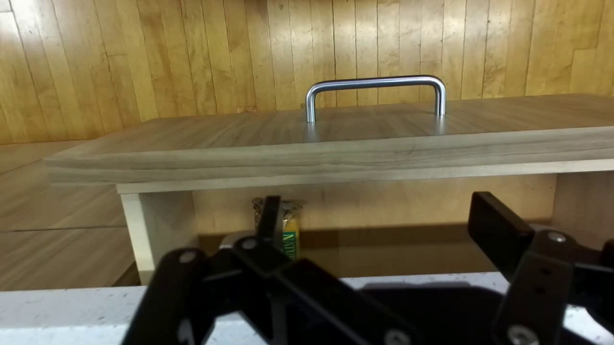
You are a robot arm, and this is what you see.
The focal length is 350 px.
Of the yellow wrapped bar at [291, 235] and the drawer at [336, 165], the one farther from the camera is the yellow wrapped bar.
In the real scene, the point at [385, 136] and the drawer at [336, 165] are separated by 0.035 m, point to point.
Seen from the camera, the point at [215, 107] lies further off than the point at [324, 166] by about 0.860 m.
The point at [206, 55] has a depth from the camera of 1.024 m.
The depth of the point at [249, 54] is 1.019 m.
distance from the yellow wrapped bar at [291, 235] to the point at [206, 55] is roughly 0.854 m
